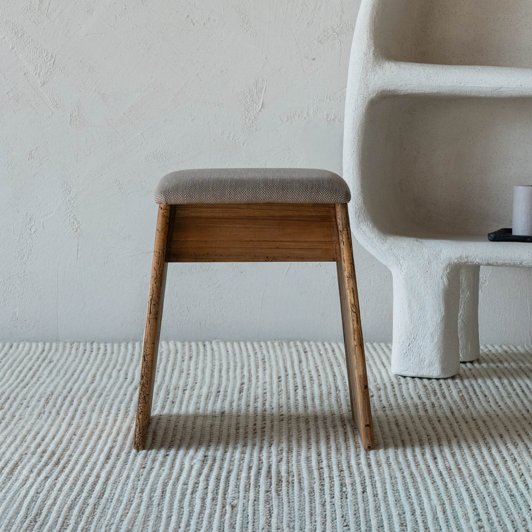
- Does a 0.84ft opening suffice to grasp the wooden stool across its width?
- no
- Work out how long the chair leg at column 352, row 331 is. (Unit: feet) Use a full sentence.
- Lengthwise, the chair leg at column 352, row 331 comes in at around 1.5ft.
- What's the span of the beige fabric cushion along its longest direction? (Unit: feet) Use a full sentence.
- At full length, the beige fabric cushion measures close to 1.1ft.
